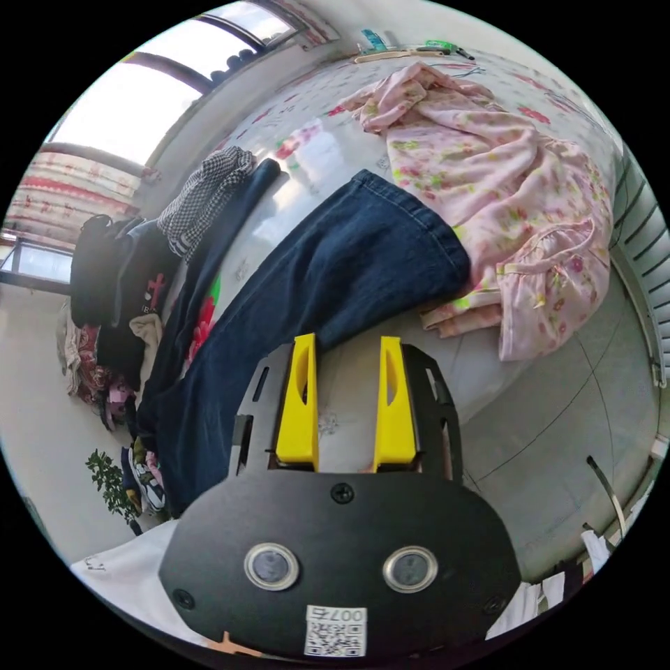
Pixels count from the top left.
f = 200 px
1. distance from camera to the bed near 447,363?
About 16.7 centimeters.
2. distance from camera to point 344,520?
About 3.9 centimeters.
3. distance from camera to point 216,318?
About 35.1 centimeters.
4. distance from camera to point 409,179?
About 17.6 centimeters.
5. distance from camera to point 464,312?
About 14.6 centimeters.
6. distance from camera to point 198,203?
About 35.6 centimeters.
